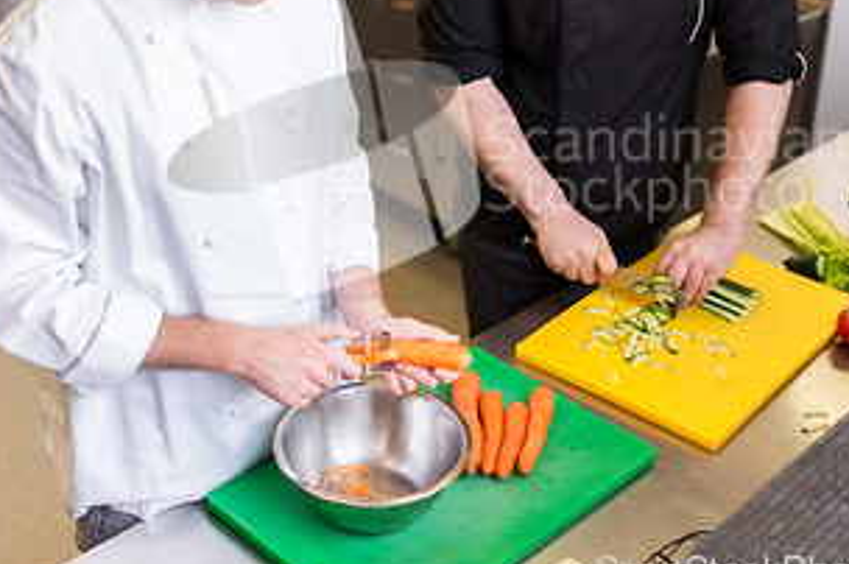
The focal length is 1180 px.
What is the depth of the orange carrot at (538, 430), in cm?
145.9
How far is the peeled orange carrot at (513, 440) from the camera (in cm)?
142.6
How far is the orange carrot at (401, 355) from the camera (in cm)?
137.6
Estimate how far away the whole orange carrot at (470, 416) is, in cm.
151.5
